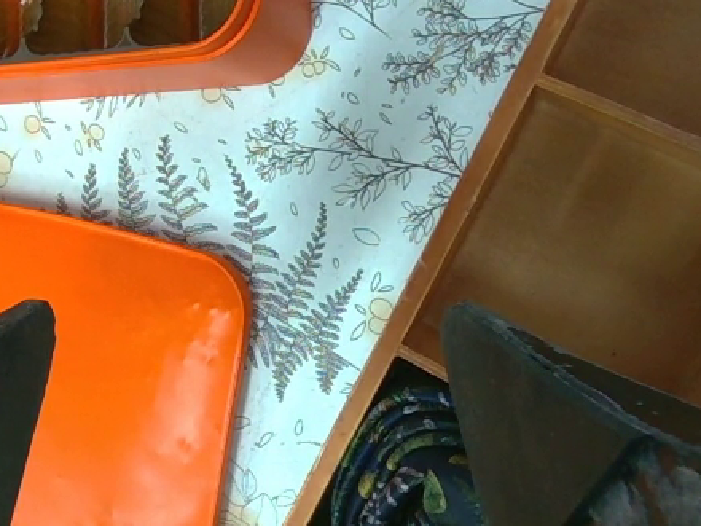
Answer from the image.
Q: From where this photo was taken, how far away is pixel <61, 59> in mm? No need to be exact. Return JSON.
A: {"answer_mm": 216}
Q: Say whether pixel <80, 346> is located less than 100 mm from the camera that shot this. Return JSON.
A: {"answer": false}
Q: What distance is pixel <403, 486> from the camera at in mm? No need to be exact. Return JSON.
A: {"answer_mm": 193}
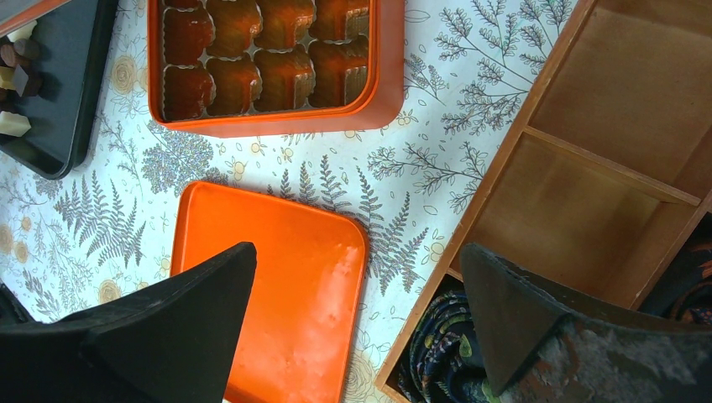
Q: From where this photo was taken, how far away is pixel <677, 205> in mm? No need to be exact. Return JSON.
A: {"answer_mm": 176}
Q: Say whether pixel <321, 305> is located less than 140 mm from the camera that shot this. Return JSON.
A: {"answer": false}
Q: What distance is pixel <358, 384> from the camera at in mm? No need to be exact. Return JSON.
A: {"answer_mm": 281}
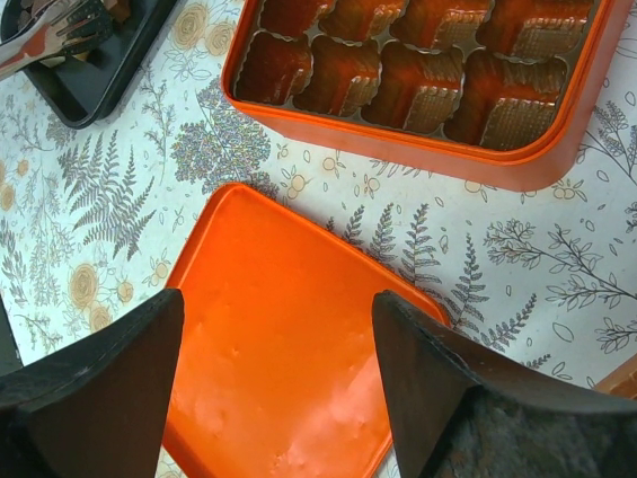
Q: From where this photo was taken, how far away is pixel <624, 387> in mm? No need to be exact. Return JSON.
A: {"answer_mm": 207}
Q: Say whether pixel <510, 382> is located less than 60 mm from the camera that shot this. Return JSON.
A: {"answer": false}
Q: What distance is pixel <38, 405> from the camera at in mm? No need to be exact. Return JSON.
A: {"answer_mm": 61}
